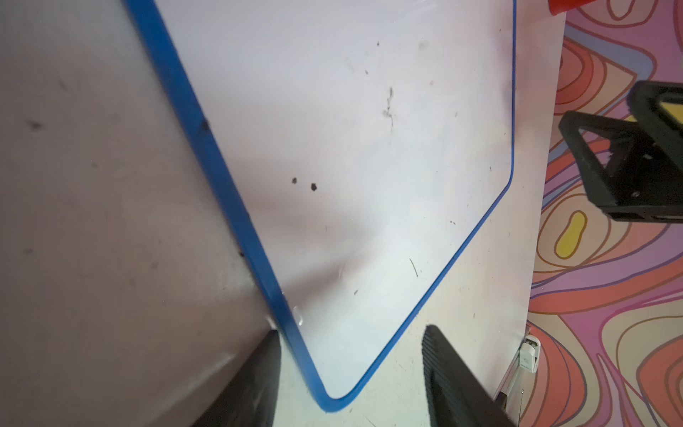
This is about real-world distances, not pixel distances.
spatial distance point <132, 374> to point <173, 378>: 1.1 cm
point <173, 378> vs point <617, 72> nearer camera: point <173, 378>
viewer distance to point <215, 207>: 7.6 cm
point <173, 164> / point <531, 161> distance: 44.6 cm
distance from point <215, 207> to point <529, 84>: 38.5 cm
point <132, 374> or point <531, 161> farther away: point <531, 161>
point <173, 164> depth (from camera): 6.7 cm
